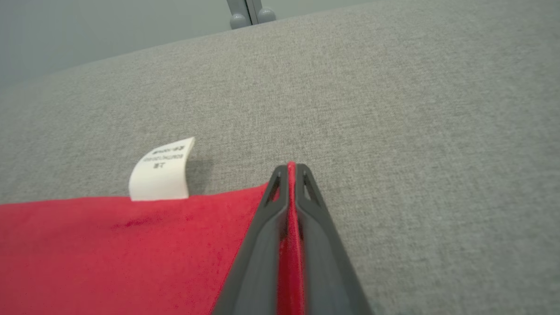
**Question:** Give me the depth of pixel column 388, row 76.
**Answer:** 14.3 cm

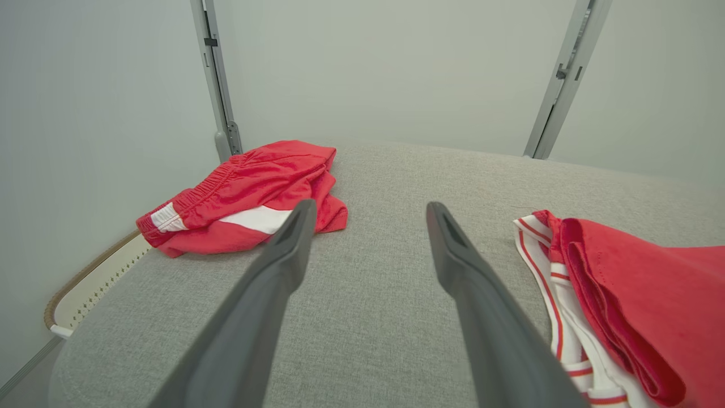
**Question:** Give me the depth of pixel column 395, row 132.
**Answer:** 89.0 cm

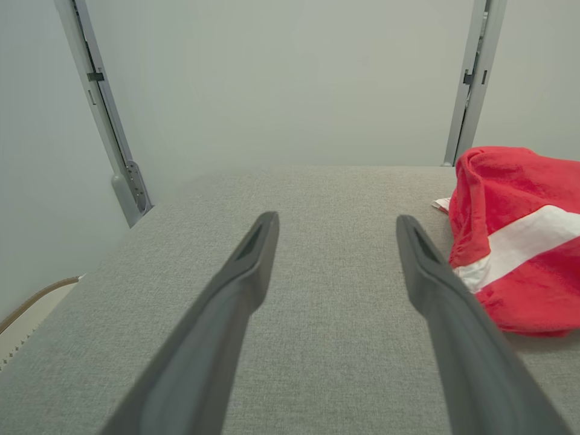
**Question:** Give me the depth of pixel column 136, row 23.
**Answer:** 77.3 cm

